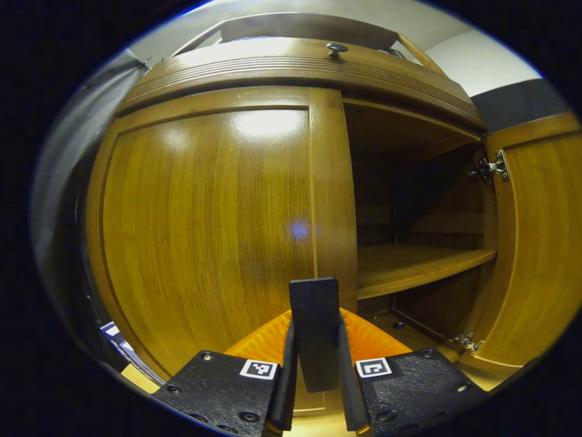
The depth of the spot at (331, 165) is 14.0 cm.
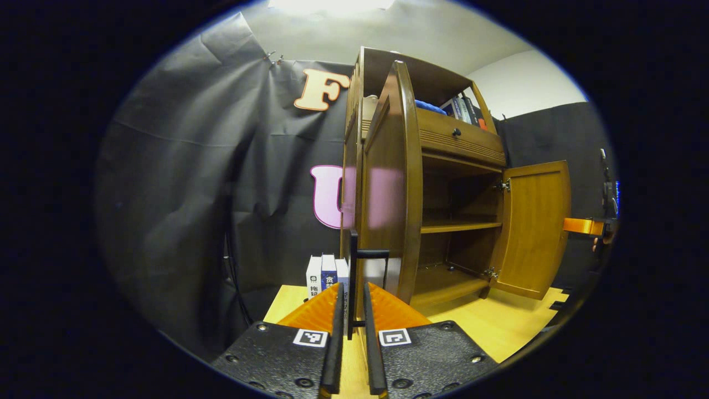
The depth of the spot at (323, 175) is 70.8 cm.
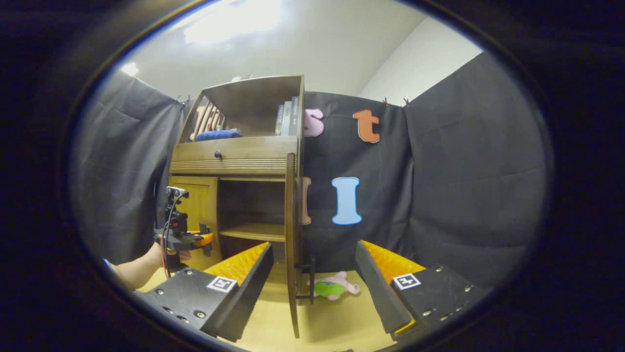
The depth of the spot at (388, 117) is 104.5 cm.
